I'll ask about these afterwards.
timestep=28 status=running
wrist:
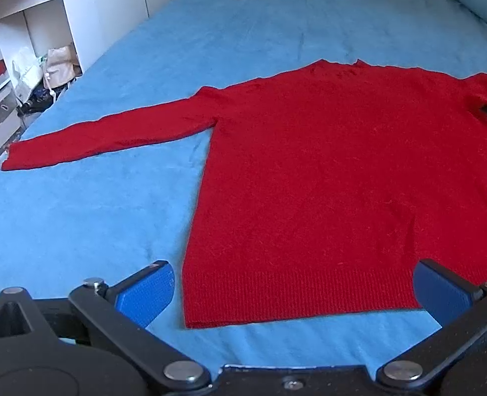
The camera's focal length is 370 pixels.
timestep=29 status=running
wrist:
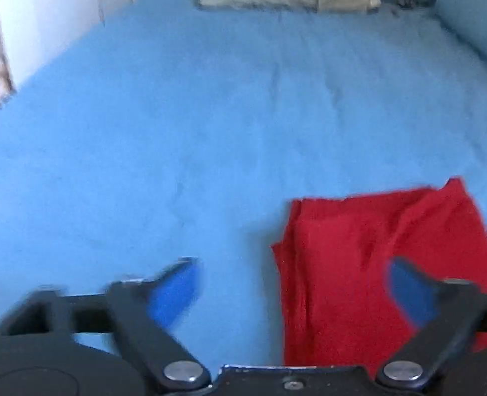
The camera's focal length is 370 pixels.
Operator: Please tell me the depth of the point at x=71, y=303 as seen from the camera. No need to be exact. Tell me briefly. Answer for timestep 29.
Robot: Approximately 0.09 m.
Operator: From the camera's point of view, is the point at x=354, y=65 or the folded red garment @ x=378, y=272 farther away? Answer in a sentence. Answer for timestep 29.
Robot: I think the point at x=354, y=65.
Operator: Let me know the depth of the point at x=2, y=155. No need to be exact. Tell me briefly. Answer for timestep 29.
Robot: Depth: 0.51 m.
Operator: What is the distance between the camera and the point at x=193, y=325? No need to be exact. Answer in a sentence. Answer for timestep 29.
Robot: I'd say 0.31 m.
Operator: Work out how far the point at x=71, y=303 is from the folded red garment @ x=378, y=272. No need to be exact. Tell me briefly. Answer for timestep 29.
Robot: Somewhere around 0.29 m.
